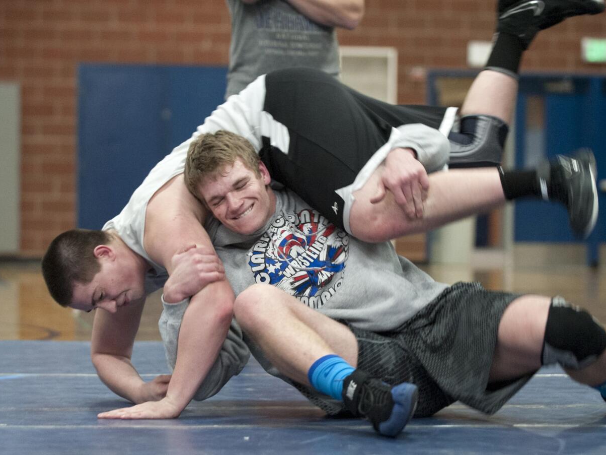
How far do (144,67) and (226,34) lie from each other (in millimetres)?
1034

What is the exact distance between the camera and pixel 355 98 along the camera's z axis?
470 cm

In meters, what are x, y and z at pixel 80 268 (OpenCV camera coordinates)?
(-0.57, 0.10, 4.23)

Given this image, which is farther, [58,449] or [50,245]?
[50,245]

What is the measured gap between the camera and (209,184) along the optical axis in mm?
4180

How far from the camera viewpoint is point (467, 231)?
17905 mm

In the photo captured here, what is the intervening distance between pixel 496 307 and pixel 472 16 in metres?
14.5

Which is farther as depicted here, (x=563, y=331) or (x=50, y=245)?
(x=50, y=245)

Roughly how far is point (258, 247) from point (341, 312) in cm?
34

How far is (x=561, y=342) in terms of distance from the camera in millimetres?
3720

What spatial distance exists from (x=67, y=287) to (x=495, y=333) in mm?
1122

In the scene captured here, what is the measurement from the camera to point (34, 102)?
57.0ft

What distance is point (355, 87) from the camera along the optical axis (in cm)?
1767

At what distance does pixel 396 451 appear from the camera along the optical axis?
3.37 metres

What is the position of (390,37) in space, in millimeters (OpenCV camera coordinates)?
(959, -2077, 18031)

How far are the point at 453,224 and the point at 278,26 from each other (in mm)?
12268

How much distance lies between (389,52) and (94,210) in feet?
12.0

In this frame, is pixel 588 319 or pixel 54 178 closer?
pixel 588 319

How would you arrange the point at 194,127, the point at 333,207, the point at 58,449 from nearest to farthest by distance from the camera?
the point at 58,449
the point at 333,207
the point at 194,127

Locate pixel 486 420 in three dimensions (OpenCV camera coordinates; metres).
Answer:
(0.45, 0.48, 4.09)

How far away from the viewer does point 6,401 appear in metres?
4.50

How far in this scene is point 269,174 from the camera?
4481mm

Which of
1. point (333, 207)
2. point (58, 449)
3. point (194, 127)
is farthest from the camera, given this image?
point (194, 127)
